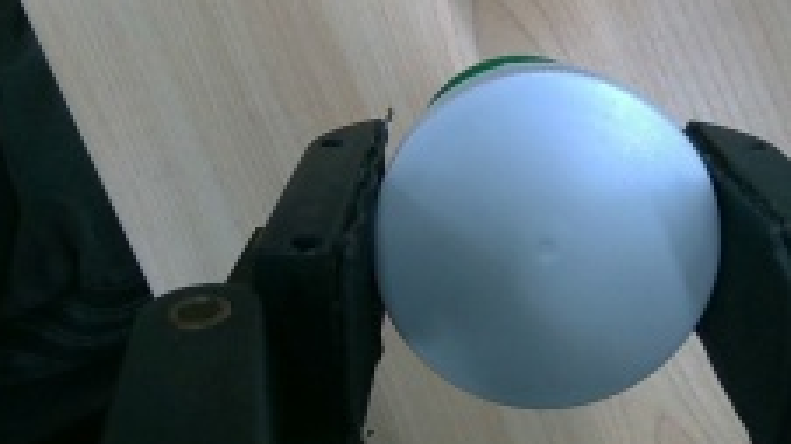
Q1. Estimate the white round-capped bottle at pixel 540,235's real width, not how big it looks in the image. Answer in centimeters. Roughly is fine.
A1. 4 centimeters

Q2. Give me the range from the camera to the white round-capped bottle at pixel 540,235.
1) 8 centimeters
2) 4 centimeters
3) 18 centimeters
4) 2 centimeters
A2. 1) 8 centimeters

